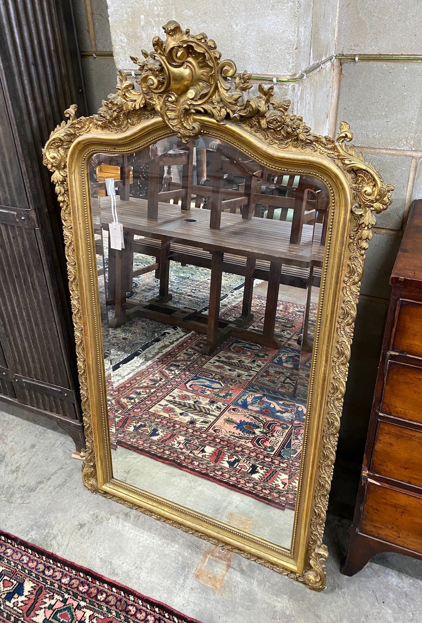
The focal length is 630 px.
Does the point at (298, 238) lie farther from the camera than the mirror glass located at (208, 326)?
no

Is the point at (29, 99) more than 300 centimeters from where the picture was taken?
no

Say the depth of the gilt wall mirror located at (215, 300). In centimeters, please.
It's 186.1 centimeters away.

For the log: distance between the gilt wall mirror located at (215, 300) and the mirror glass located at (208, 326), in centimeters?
approx 10.9 centimeters

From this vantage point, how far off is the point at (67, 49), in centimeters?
Estimated at 190.8 centimeters.

